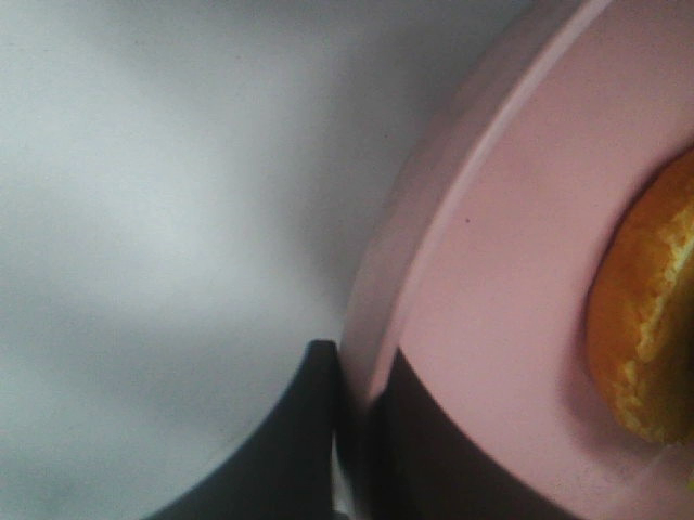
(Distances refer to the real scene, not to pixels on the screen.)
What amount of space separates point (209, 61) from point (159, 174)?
3.9cm

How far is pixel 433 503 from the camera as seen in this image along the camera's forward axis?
63mm

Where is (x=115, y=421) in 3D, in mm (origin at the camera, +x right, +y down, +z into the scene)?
(-80, 64, 190)

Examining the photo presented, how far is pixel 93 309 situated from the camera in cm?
17.6

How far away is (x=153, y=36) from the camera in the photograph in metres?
0.163

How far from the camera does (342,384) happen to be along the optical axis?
0.100m

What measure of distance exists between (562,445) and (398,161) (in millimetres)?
116

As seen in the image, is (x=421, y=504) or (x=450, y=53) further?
(x=450, y=53)

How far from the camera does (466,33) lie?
21.1 cm

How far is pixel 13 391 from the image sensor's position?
172 millimetres

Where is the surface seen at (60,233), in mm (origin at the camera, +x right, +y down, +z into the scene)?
(-87, -2, 166)

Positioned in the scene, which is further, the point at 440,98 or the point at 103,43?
the point at 440,98

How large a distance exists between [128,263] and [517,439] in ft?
0.422

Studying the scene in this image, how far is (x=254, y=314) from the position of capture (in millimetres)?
204

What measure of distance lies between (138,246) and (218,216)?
0.028m

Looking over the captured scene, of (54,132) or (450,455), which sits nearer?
(450,455)

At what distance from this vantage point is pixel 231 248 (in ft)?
0.631
